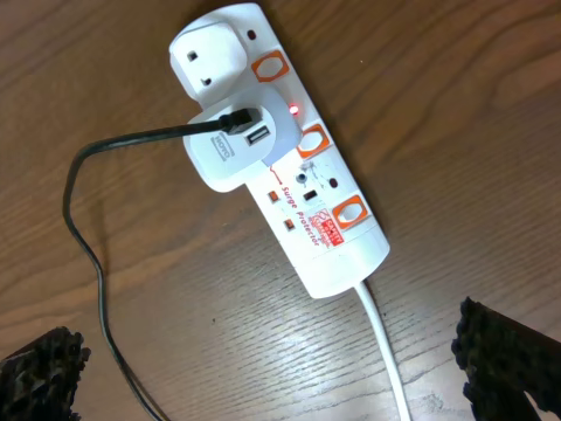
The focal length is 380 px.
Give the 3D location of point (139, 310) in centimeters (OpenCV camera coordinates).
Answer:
(-12.3, 8.7, 32.2)

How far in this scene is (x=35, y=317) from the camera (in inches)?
13.22

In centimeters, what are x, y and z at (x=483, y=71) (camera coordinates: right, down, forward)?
(13.2, -9.0, 25.5)

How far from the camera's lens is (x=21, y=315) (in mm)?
338

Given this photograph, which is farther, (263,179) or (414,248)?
(414,248)

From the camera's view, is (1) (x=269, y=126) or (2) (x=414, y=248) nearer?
(1) (x=269, y=126)

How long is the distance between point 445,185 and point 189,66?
0.192 m

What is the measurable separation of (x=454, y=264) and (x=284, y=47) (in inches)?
7.73

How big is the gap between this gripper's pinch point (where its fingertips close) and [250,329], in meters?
0.228

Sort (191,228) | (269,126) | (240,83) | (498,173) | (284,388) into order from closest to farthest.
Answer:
1. (269,126)
2. (240,83)
3. (498,173)
4. (191,228)
5. (284,388)

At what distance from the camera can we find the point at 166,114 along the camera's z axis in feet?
0.926

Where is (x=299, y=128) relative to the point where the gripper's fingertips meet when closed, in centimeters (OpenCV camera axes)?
(1.8, -8.3, 13.0)

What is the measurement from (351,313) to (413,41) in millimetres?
200

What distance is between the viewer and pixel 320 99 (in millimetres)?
267

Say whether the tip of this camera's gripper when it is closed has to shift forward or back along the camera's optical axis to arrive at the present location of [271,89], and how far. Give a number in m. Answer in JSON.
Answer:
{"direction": "forward", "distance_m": 0.126}

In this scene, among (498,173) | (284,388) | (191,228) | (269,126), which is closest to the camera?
(269,126)

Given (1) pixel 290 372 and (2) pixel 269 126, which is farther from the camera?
(1) pixel 290 372

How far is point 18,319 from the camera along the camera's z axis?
1.113ft

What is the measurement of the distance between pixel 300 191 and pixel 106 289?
0.195 metres

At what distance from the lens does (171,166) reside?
0.290 metres

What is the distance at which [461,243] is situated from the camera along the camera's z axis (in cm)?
28.0

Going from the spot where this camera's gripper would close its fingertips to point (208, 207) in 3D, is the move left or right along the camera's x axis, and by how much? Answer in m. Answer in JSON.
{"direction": "left", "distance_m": 0.049}

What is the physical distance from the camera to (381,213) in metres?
0.280

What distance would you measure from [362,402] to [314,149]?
0.698 feet

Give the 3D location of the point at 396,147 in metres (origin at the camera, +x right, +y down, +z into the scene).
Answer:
(0.080, -0.044, 0.270)

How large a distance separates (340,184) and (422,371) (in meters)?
0.167

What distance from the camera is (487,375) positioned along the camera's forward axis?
85mm
